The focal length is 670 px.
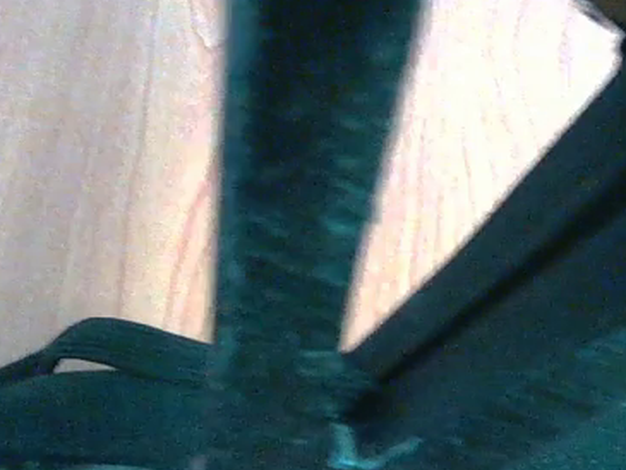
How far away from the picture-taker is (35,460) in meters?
0.14

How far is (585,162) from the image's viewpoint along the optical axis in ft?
0.21

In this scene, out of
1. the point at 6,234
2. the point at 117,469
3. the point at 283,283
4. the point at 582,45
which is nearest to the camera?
the point at 283,283

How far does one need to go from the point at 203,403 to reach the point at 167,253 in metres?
0.07

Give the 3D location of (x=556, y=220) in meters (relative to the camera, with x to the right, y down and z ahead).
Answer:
(0.023, -0.001, 0.062)

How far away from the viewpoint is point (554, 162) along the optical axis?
70mm

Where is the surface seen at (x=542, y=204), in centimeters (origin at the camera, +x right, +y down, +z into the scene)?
(2.3, -0.3, 6.6)

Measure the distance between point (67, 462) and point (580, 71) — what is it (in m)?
0.22

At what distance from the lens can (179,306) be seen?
0.20 metres

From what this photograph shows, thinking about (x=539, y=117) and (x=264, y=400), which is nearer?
(x=264, y=400)

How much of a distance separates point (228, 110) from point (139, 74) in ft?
0.70

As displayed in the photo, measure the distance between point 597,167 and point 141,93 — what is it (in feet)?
0.64

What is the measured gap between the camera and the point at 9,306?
20.0 centimetres

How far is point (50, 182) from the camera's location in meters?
0.22

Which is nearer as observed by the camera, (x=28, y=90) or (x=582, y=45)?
(x=28, y=90)

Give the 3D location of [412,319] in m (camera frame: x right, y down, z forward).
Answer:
(0.010, 0.009, 0.068)

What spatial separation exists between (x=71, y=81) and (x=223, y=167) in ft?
0.70

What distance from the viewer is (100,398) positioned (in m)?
0.15

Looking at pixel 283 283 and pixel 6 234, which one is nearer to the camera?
pixel 283 283

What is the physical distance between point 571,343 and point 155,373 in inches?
4.72

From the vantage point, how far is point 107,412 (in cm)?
14.5

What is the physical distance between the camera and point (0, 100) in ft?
0.76

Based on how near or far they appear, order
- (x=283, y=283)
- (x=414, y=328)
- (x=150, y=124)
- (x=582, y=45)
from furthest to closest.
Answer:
(x=582, y=45) > (x=150, y=124) > (x=414, y=328) > (x=283, y=283)
